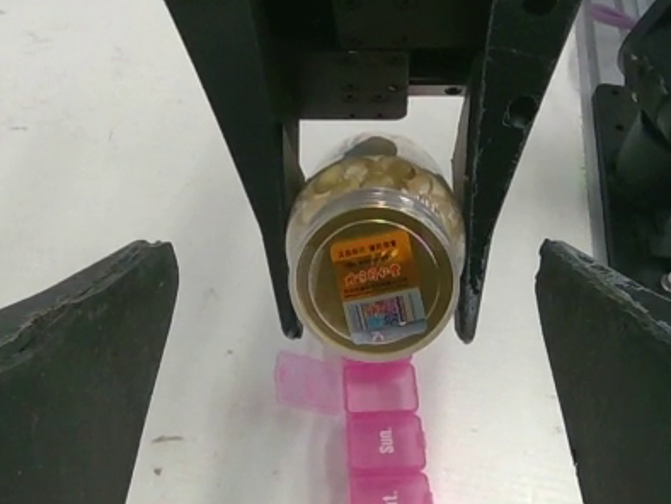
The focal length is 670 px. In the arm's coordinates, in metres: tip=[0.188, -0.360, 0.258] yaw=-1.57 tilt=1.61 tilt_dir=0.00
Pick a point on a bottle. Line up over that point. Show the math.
Bottle: at (375, 230)
Going straight down, the gripper lands at: (351, 266)
Error right in the picture ≈ 0.005 m
Error up in the picture ≈ 0.006 m
Picture right, in the arm's axes = (cos(yaw), sin(yaw)) = (cos(-1.57), sin(-1.57)) = (0.001, -1.000)
Picture up, in the arm's axes = (-sin(yaw), cos(yaw)) = (1.000, 0.001)
Move = error right · picture right + error up · picture up = 0.005 · (0.001, -1.000) + 0.006 · (1.000, 0.001) = (0.006, -0.005) m
Target = tip + move = (0.188, -0.360) + (0.006, -0.005) = (0.194, -0.365) m
Length of the move = √(0.006² + (-0.005)²) = 0.008 m
Lined up already (within 0.02 m)? 0.008 < 0.02, so yes
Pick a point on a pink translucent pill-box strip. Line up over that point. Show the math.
Pink translucent pill-box strip: at (390, 498)
Going straight down, the gripper lands at: (351, 266)
Error right in the picture ≈ 0.022 m
Error up in the picture ≈ 0.012 m (measured in the arm's xy plane; from this camera angle, the point appears below the landing spot)
Picture right, in the arm's axes = (cos(yaw), sin(yaw)) = (cos(-1.57), sin(-1.57)) = (0.001, -1.000)
Picture up, in the arm's axes = (-sin(yaw), cos(yaw)) = (1.000, 0.001)
Move = error right · picture right + error up · picture up = 0.022 · (0.001, -1.000) + 0.012 · (1.000, 0.001) = (0.012, -0.022) m
Target = tip + move = (0.188, -0.360) + (0.012, -0.022) = (0.200, -0.382) m
Length of the move = √(0.012² + (-0.022)²) = 0.025 m
Lined up already (within 0.02 m)? 0.025 ≥ 0.02, so no
